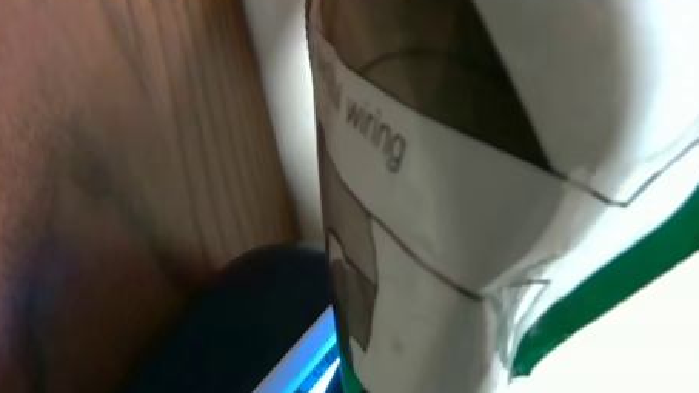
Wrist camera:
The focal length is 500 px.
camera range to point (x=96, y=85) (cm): 17.6
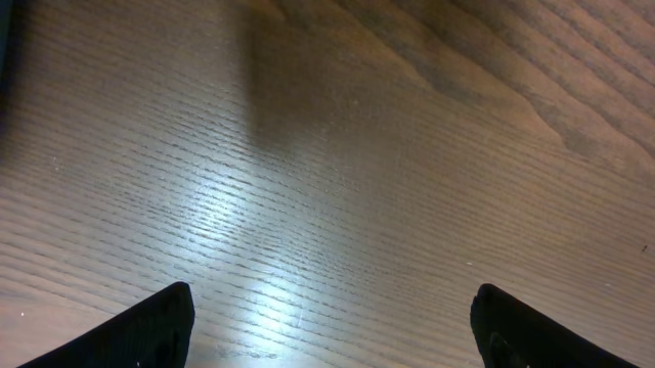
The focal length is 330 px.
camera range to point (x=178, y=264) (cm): 18.2
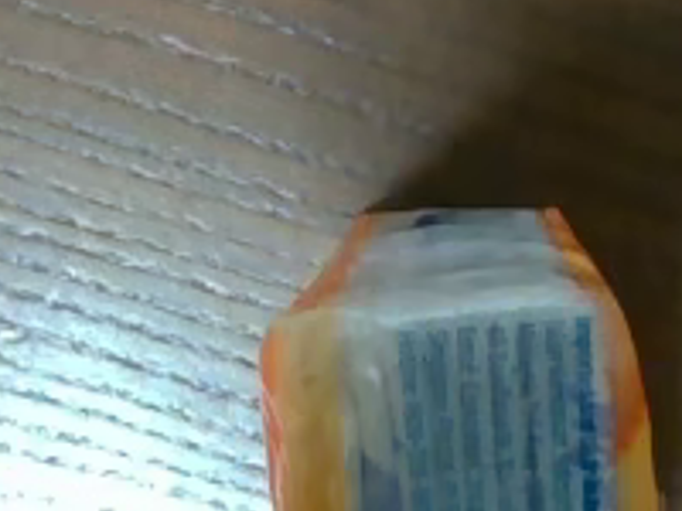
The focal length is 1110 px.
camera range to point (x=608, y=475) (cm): 7.7
